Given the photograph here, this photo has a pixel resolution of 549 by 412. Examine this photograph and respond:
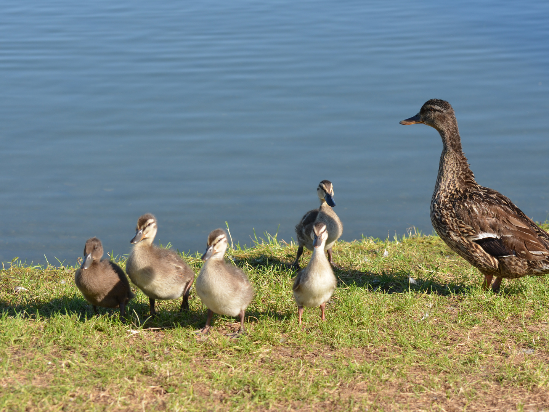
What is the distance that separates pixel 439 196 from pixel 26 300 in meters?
4.41

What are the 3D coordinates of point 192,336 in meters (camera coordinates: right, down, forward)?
(-0.70, 1.12, 5.19)

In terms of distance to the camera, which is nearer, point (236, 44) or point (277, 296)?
point (277, 296)

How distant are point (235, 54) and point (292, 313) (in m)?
11.2

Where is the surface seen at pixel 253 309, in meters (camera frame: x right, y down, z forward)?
(-0.20, 0.99, 5.82)

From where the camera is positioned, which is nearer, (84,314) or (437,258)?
(84,314)

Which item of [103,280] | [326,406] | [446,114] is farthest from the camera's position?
[446,114]

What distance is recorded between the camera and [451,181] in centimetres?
667

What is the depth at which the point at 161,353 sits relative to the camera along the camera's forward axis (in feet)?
16.0

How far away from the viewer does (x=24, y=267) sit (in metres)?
6.98

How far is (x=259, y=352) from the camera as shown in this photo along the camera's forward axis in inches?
196

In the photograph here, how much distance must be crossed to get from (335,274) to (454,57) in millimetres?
10497

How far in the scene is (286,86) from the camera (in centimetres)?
1389

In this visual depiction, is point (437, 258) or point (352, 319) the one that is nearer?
point (352, 319)

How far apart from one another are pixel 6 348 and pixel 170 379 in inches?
55.0

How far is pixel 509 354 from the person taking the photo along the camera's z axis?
5037mm

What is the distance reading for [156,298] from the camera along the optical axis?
5415mm

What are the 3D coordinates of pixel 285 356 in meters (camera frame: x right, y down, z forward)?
(0.09, 1.24, 4.95)

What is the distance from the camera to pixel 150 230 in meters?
5.52

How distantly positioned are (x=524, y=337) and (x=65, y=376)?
3.85 metres

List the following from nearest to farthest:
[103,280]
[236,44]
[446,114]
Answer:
[103,280] → [446,114] → [236,44]

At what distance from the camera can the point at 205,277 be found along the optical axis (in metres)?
5.04

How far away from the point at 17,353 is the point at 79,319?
0.64m
